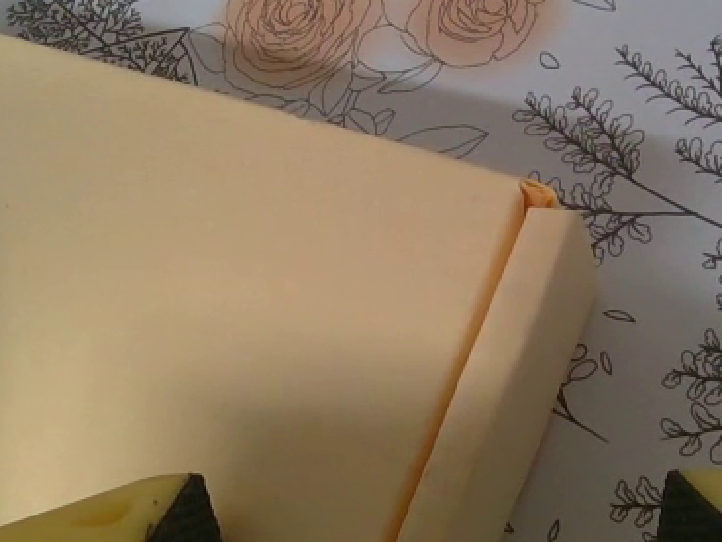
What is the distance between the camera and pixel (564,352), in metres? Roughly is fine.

about 0.11 metres

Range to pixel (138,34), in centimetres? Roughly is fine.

about 19 centimetres

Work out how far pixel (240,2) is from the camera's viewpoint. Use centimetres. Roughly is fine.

about 18 centimetres

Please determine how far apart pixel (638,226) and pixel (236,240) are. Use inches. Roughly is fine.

about 3 inches

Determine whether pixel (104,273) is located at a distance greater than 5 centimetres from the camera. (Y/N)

Y

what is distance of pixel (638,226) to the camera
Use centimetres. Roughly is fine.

about 13 centimetres

